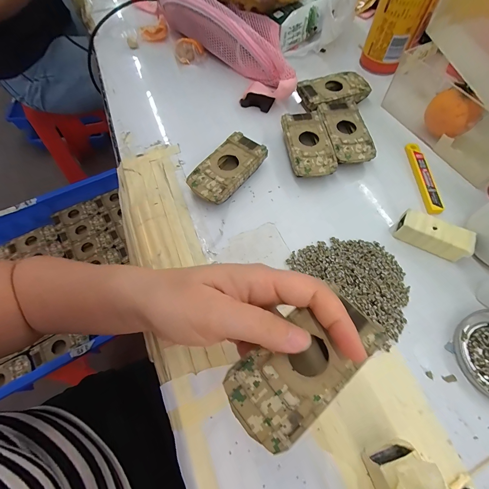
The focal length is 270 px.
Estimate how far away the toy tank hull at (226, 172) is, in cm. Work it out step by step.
Edge pixels: (253, 141), (198, 196)
Real span ≈ 9.3 cm
Span in pixels = √((253 - 198)² + (196 - 141)²) = 78 px
Depth = focal length × real span / span in pixels = 270 × 9.3 / 78 = 32.2 cm
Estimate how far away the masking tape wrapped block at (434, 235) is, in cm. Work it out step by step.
Edge pixels: (398, 221), (474, 251)
Real span ≈ 8.5 cm
Span in pixels = √((474 - 398)² + (251 - 221)²) = 82 px
Depth = focal length × real span / span in pixels = 270 × 8.5 / 82 = 28.0 cm
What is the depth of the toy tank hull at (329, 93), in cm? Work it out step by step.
Edge pixels: (299, 96), (369, 84)
Real span ≈ 10.0 cm
Span in pixels = √((369 - 299)² + (96 - 84)²) = 71 px
Depth = focal length × real span / span in pixels = 270 × 10.0 / 71 = 38.0 cm
